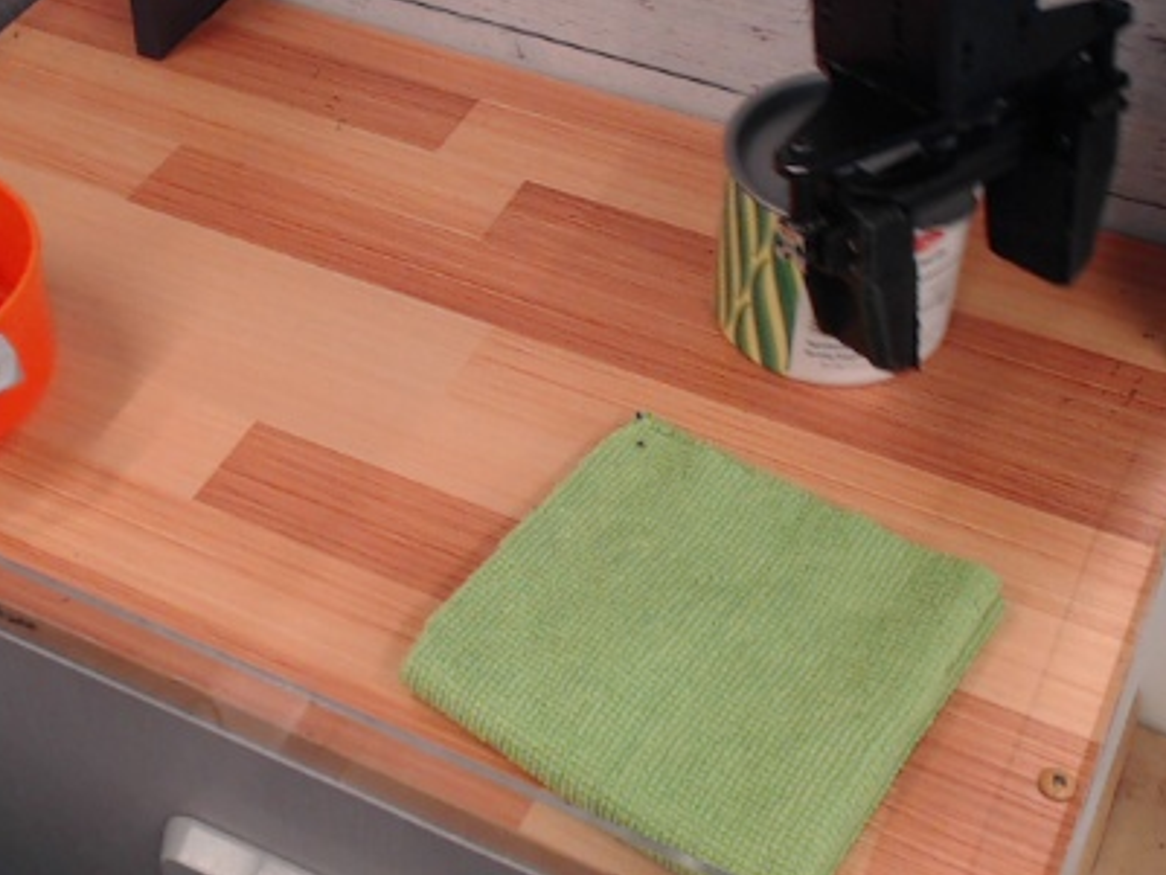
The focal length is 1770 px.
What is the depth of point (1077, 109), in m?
0.424
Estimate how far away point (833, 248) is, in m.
0.406
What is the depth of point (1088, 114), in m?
0.421
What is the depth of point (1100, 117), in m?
0.421
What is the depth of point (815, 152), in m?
0.392
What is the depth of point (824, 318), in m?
0.438
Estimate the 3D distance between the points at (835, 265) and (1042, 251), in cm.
7.0
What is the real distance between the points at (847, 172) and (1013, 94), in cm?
4.1
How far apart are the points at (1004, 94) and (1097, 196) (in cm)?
5.3
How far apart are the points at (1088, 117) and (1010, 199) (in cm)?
3.8
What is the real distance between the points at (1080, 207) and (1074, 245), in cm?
1.2
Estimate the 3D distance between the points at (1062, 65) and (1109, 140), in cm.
2.7
